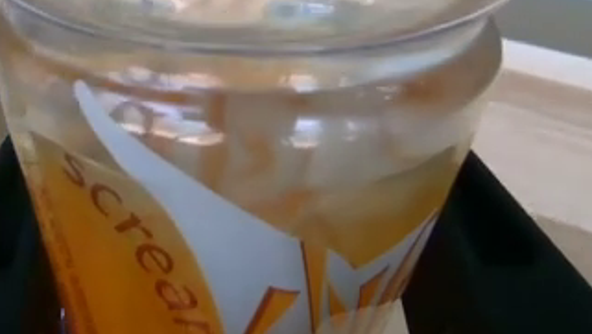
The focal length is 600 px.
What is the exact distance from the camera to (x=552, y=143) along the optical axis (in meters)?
0.470

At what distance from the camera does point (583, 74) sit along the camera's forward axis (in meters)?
0.383

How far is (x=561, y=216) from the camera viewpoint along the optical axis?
0.506 metres

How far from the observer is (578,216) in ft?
1.651
